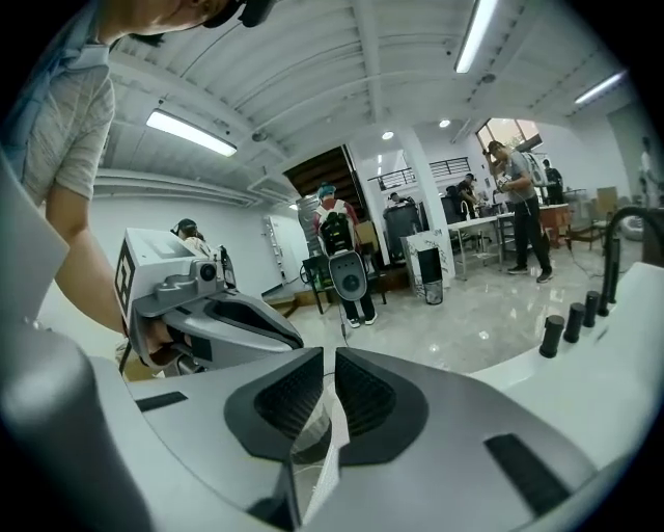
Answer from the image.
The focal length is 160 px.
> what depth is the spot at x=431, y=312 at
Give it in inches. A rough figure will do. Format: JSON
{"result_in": 57}
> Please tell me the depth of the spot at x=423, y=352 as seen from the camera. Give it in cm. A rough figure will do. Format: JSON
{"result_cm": 98}
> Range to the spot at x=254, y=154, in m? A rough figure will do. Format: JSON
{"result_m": 2.16}
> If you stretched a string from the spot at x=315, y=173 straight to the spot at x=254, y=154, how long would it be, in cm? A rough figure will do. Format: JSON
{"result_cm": 128}
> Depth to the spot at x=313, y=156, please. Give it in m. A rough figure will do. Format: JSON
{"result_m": 2.46}
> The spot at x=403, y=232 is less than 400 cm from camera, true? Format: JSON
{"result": true}
